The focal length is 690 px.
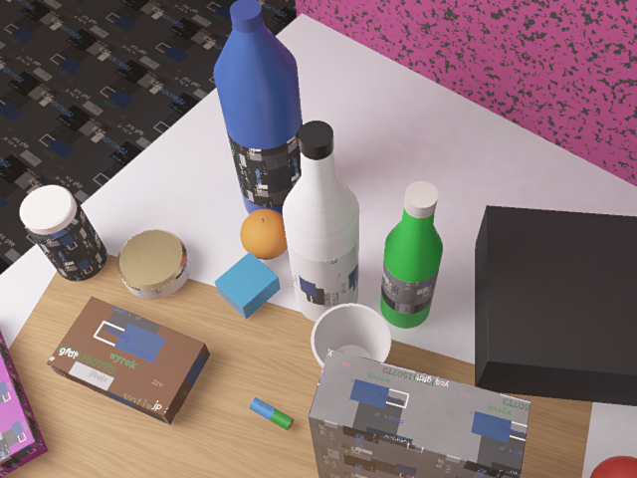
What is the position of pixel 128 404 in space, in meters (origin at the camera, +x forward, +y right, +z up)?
(0.764, -0.211, -0.184)

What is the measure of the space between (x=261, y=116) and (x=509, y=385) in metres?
0.39

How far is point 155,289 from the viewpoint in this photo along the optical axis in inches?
32.26

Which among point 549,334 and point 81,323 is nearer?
point 549,334

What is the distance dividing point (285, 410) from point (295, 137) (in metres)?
0.30

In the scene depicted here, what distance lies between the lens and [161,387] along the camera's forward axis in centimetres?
74.9

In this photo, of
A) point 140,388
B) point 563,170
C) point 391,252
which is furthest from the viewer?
point 563,170

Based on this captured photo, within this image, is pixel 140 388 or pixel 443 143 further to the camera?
pixel 443 143

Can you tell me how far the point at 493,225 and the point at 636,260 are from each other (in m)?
0.16

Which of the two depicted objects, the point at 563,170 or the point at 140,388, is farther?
the point at 563,170

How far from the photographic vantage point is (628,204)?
2.916 feet

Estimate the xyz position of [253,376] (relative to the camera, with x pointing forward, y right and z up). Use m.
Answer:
(0.787, -0.075, -0.158)

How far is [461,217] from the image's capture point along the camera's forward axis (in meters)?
0.89

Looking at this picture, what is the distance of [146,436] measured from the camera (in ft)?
2.48

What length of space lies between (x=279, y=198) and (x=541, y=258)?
315 millimetres

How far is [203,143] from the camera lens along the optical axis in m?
0.97

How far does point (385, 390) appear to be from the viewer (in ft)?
1.80

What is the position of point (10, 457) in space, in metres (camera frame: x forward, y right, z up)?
(0.717, -0.321, -0.228)

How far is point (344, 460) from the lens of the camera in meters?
0.63

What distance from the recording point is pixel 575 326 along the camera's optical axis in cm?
70.9

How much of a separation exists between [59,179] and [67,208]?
1.37 m

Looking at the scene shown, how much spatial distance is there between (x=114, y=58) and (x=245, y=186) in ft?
5.46

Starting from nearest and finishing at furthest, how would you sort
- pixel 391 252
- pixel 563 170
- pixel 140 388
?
pixel 391 252
pixel 140 388
pixel 563 170
